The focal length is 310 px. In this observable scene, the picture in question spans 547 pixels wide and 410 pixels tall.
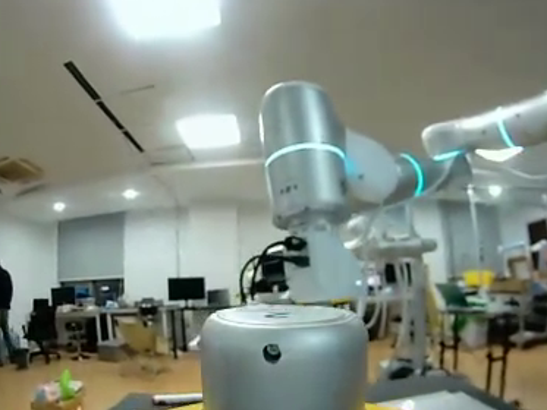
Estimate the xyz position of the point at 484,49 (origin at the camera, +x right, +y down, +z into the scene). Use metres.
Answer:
(1.544, -1.326, 1.773)

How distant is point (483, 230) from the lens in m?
4.10

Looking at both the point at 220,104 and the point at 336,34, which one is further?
the point at 220,104

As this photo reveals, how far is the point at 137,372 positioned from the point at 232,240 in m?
2.45

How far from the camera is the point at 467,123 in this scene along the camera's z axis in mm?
591

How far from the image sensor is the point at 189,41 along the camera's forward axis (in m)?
1.95

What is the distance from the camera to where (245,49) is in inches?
82.65

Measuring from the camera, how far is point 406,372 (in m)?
1.79

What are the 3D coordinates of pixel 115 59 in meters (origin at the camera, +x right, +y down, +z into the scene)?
(-1.167, -1.161, 1.940)

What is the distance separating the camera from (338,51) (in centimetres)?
213.8

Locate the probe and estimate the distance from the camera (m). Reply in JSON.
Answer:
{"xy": [285, 397], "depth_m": 0.063}

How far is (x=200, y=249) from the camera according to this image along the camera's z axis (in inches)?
189.21

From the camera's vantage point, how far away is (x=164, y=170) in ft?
12.88

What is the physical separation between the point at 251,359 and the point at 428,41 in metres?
2.49

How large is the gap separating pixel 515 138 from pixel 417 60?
2.04 metres

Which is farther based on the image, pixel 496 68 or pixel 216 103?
pixel 216 103

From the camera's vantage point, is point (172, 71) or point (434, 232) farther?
point (434, 232)

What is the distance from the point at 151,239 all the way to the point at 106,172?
1513mm
